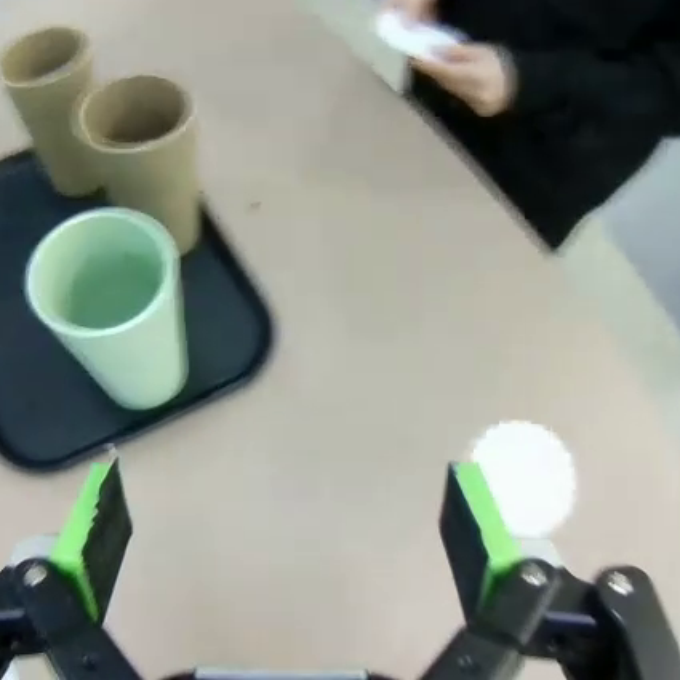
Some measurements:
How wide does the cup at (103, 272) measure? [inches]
3.4 in
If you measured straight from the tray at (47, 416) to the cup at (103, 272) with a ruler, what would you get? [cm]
14.0 cm
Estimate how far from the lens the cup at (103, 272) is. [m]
0.393 m
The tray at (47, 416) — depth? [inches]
17.5 in
